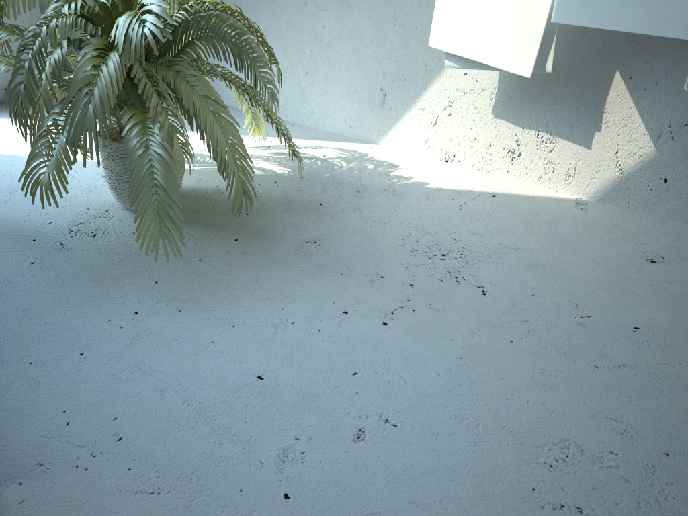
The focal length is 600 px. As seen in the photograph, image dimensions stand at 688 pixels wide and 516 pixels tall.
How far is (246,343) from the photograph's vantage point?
5.10 feet

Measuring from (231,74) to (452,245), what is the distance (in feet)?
3.04

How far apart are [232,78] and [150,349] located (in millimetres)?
907

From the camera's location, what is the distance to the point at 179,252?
1646 millimetres

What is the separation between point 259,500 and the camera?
45.7 inches

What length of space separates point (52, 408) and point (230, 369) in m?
0.41

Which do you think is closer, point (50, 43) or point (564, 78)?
point (50, 43)

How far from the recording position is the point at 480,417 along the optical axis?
1355 mm

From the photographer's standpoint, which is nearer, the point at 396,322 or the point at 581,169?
the point at 396,322

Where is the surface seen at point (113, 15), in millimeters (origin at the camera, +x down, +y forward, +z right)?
(-742, 1824, -707)

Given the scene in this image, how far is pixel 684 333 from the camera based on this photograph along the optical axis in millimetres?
1629

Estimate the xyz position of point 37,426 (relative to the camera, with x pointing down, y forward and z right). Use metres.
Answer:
(0.37, 1.31, -0.67)

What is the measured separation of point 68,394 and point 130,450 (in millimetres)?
250

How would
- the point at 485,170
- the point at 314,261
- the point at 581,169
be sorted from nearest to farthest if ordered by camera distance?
1. the point at 314,261
2. the point at 581,169
3. the point at 485,170

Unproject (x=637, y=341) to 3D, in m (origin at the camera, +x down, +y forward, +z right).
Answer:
(0.22, 1.60, 0.79)

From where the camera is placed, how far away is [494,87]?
2.34m

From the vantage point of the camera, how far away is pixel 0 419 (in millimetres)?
1320

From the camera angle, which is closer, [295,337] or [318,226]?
[295,337]

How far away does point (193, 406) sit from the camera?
53.8 inches

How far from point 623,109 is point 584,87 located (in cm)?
16

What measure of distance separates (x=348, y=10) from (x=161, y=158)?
1327 mm

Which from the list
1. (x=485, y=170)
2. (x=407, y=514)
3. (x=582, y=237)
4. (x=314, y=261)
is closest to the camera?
(x=407, y=514)

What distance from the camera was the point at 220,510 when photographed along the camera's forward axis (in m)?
1.14
